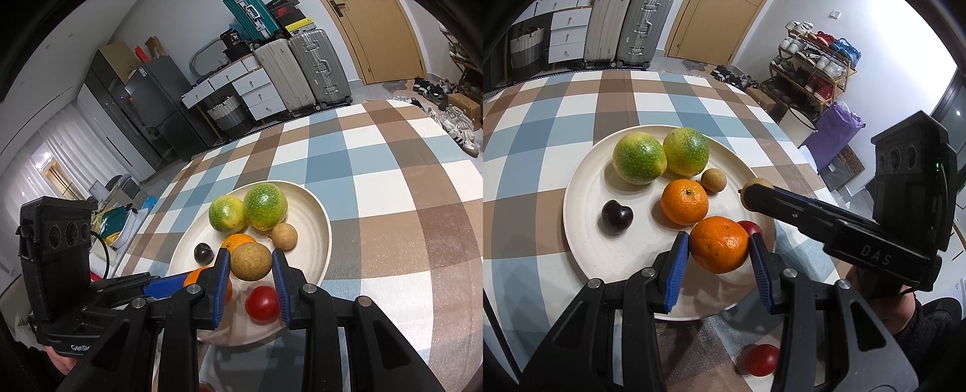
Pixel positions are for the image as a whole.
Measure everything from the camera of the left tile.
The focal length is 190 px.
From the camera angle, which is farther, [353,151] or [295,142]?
[295,142]

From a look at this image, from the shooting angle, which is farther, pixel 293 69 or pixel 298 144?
pixel 293 69

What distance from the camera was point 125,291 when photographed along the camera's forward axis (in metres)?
0.169

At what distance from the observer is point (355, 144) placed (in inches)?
9.64

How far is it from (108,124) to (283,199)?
148.85 inches

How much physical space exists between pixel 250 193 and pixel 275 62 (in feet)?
5.965

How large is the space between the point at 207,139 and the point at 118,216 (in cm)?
172.3

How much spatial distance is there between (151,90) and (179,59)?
528 mm

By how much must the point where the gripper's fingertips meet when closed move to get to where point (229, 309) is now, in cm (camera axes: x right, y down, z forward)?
(-2.3, 6.7, 4.0)

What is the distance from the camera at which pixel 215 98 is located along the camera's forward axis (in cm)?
195.6

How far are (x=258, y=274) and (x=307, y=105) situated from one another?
1.992 meters

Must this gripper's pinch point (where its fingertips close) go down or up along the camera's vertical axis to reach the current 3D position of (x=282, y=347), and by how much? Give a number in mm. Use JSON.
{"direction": "down", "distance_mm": 80}

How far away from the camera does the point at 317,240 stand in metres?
0.171

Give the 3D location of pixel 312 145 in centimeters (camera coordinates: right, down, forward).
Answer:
(11.1, -11.2, 30.1)

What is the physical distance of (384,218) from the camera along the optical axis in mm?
150

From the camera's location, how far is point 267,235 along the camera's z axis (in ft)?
0.653

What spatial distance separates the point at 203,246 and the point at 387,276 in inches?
8.15

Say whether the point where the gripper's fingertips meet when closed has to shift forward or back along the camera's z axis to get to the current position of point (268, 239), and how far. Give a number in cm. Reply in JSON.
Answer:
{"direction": "forward", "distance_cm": 7.8}

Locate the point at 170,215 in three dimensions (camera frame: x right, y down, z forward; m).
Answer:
(-0.188, 0.014, 0.405)

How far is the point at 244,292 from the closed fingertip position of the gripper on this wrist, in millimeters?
68

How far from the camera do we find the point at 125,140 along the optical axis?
2642 millimetres

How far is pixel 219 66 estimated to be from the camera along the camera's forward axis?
1600 millimetres

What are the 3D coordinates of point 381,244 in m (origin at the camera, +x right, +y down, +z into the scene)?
(0.120, 0.032, 0.138)

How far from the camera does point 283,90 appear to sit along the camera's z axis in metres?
1.583

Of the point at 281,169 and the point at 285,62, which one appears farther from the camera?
the point at 285,62

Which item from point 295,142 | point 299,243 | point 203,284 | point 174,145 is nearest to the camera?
point 203,284

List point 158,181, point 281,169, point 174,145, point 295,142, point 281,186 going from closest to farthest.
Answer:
point 281,186 < point 281,169 < point 295,142 < point 174,145 < point 158,181
